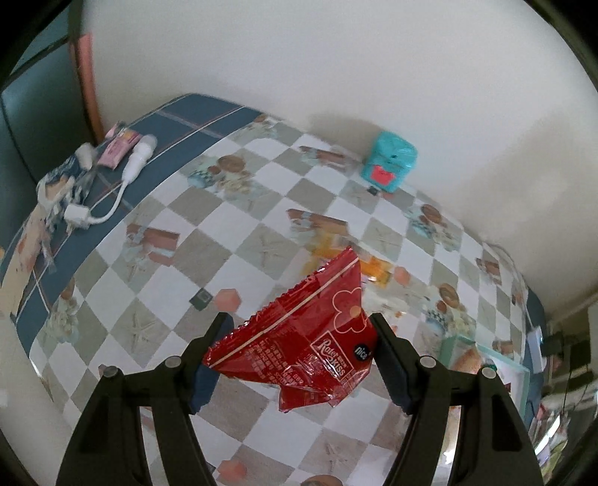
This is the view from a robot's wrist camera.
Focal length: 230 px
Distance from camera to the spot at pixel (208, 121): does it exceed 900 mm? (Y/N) N
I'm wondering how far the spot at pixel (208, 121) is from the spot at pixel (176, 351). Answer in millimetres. 457
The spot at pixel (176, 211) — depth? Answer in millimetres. 293
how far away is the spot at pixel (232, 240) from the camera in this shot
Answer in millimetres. 290
